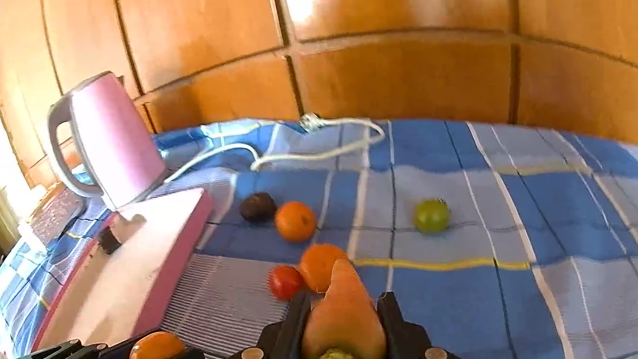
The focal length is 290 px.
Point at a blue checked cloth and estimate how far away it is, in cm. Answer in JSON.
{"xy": [574, 266], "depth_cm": 19.4}
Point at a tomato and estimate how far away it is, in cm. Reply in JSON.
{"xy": [285, 281], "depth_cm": 22.1}
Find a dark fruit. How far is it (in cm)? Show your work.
Pixel: (259, 207)
Edges: (240, 214), (275, 202)
Size in the image = √((275 − 240)² + (214 − 202)²) = 37 px
Physical size ≈ 4.2 cm
Depth = focal length × physical size ÷ size in the image = 290 × 4.2 ÷ 37 = 32.9 cm
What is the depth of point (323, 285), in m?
0.22
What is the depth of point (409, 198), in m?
0.31
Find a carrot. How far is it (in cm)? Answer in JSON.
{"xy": [345, 336], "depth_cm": 8.9}
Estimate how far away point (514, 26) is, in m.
0.33
